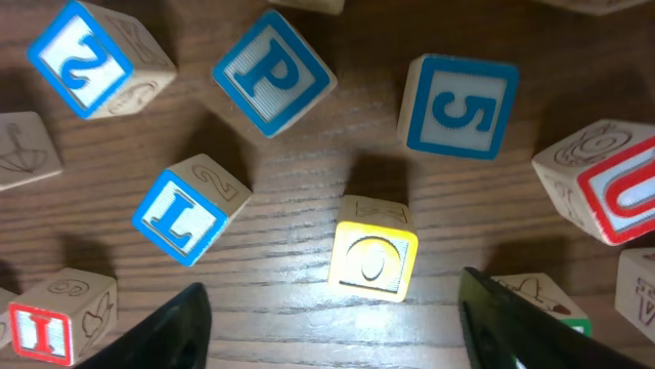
Where do I need to move, side to side and up and down, to be pointing at the blue-lettered cube at (x=273, y=76)? A rough figure will do. Reply in plain English.
The lateral and vertical move bringing the gripper in line with the blue-lettered cube at (x=273, y=76) is 17 mm left and 58 mm up.
How far would my fingertips travel in a straight line to get to the red-lettered block at (x=595, y=168)? A rough figure will do. Reply in plain English.
The gap from the gripper tips to the red-lettered block at (x=595, y=168) is around 96 mm.
Along the approach direction, how far must the gripper still advance to reach the blue-lettered cube at (x=273, y=76)? A rough figure will do. Reply in plain English.
The gripper's remaining advance to be level with the blue-lettered cube at (x=273, y=76) is 41 mm.
